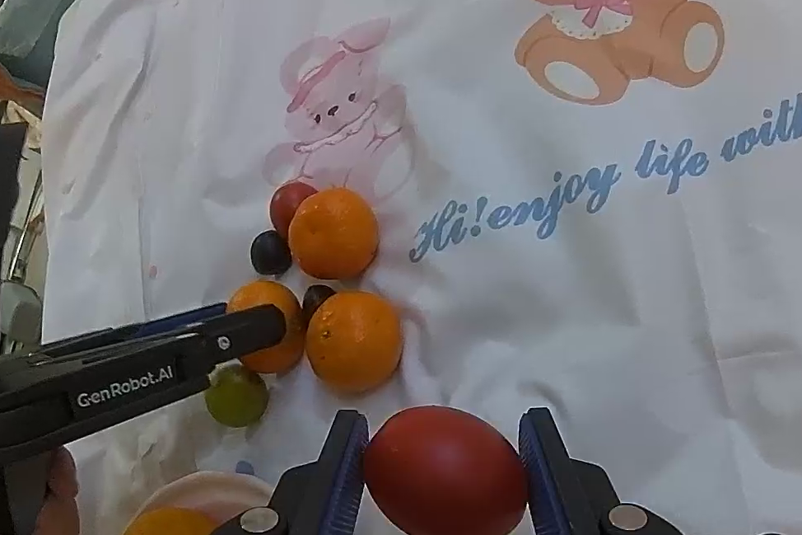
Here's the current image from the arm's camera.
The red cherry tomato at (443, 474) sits 0.101 metres from the camera.
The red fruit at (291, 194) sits 0.256 metres from the camera.
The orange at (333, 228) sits 0.225 metres from the camera.
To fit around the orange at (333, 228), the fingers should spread 0.042 metres.
